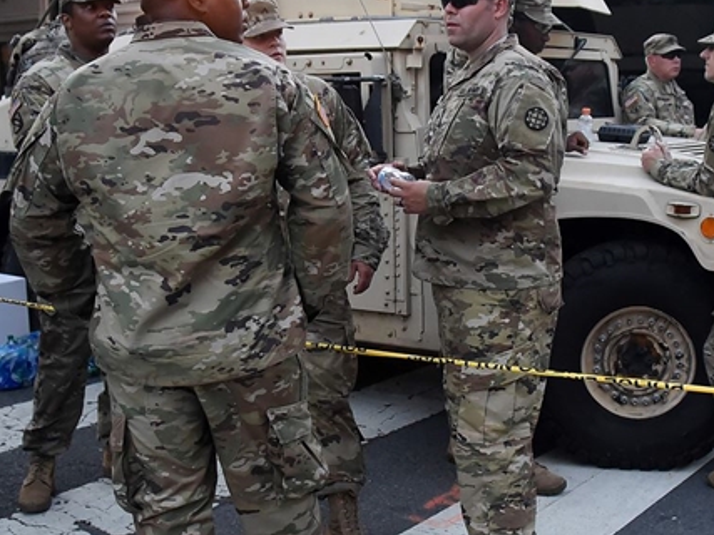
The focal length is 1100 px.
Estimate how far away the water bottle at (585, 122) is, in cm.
560.2
